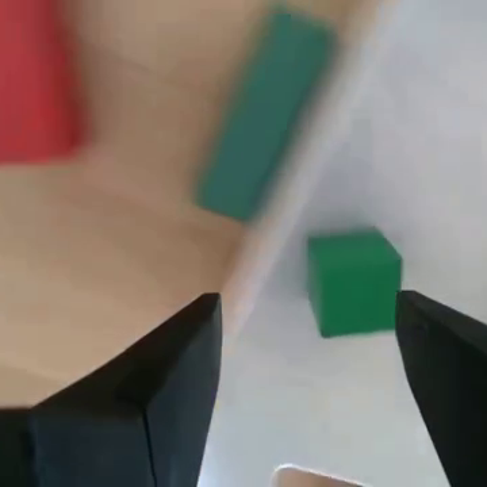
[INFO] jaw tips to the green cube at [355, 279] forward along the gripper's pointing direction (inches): 2
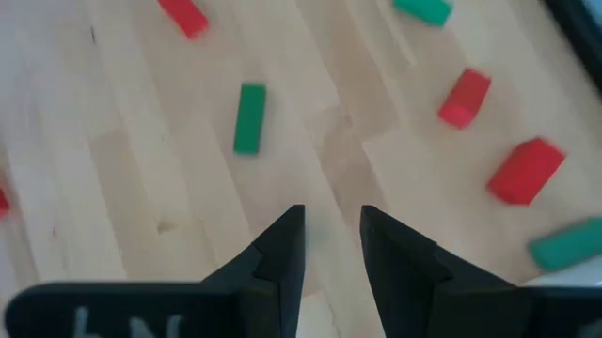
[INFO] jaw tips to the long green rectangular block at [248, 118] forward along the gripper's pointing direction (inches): 9
